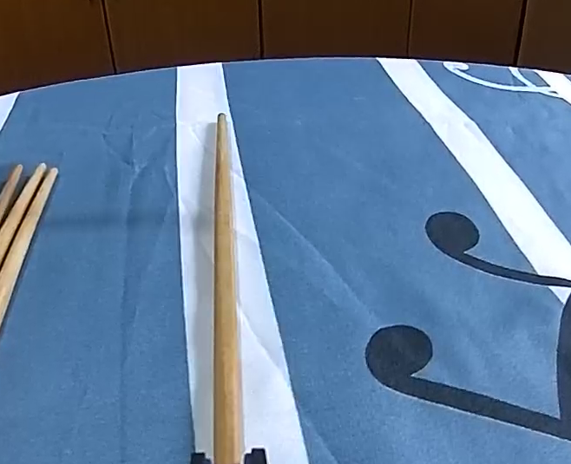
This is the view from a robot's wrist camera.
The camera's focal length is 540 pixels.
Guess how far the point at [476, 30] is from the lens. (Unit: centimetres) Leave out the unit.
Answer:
144.2
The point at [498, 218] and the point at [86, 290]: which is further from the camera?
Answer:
point at [498, 218]
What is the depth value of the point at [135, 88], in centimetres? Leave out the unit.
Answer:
30.6
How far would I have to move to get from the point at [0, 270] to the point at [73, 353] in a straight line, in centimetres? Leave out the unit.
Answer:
5.3
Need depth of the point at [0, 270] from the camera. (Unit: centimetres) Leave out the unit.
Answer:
17.6
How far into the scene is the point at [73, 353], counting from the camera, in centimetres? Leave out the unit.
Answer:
15.1
